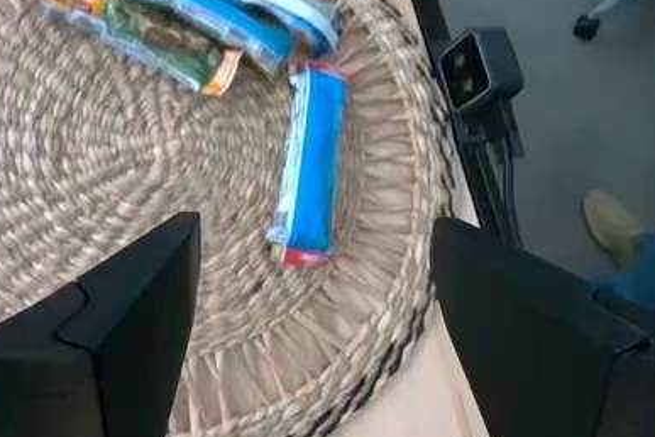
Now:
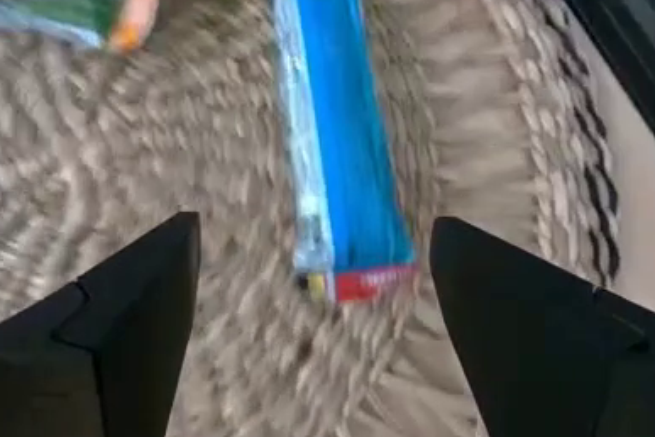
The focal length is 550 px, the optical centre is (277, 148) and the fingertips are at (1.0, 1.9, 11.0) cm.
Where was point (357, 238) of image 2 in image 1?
[303, 233]
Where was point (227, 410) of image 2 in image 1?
[207, 304]
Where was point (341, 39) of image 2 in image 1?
[325, 126]
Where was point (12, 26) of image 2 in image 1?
[149, 63]
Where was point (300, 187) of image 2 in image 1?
[280, 197]
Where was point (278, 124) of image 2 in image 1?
[277, 161]
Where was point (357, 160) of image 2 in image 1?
[317, 193]
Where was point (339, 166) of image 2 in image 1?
[306, 193]
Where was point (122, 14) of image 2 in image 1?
[213, 76]
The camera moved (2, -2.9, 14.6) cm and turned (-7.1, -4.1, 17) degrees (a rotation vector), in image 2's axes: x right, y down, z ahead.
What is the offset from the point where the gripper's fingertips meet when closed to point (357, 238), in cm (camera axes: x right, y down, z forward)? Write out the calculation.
Same point in image 1: (303, 233)
Lens distortion: small
Without the rotation = (303, 233) rotated by (7.1, 4.1, -17) degrees = (355, 148)
Shift in y = 148 − 238 = -90 px
Pixels from centre = 148 − 148 = 0 px
Depth = (focal length × move down − pixels from centre × move ahead) / shift = (550 × (-2.9) − 0 × 14.6) / (-90) = (-1595 − 0) / (-90) = -1595 / (-90) = 17.7 cm
Right of the camera = (x − centre x) × depth / focal length = (357 − 277) × 17.7 / 550 = 2.6 cm
Down from the camera = (y − centre y) × depth / focal length = (238 − 148) × 17.7 / 550 = 2.9 cm
Offset = (right, down, depth) − fingertips = (2.6, 2.9, 17.7) − (1.0, 1.9, 11.0) = (1.6, 1.0, 6.7) cm
If I closed now, would that point be between the fingertips? no
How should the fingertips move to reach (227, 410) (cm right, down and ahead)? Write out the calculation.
Same point in image 1: (207, 304)
Lens distortion: small
Without the rotation = (207, 304) rotated by (7.1, 4.1, -17) degrees = (285, 240)
Shift in y = 240 − 410 = -170 px
Pixels from centre = 240 − 148 = 92 px
Depth = (focal length × move down − pixels from centre × move ahead) / shift = (550 × (-2.9) − 92 × 14.6) / (-170) = (-1595 − 1343.2) / (-170) = -2938.2 / (-170) = 17.3 cm
Right of the camera = (x − centre x) × depth / focal length = (227 − 277) × 17.3 / 550 = -1.6 cm
Down from the camera = (y − centre y) × depth / focal length = (410 − 148) × 17.3 / 550 = 8.2 cm
Offset = (right, down, depth) − fingertips = (-1.6, 8.2, 17.3) − (1.0, 1.9, 11.0) = (-2.6, 6.3, 6.3) cm
If I closed now, would that point be between the fingertips? no
